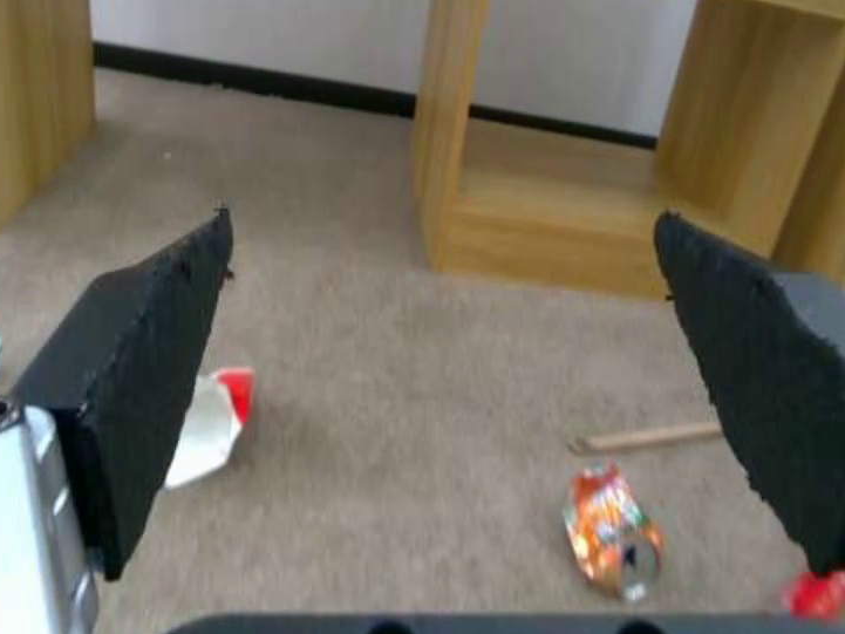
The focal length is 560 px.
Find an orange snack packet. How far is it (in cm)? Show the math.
Position in the image: (608, 542)
Endpoints: (574, 559), (644, 512)
Span in pixels = sqrt((644 - 574)^2 + (559 - 512)^2) = 84 px
Actual span ≈ 8.0 cm
Depth = focal length * actual span / span in pixels = 560 * 8.0 / 84 = 53.3 cm
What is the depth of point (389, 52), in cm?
137.9
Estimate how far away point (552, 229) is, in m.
0.90
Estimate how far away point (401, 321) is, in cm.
79.7
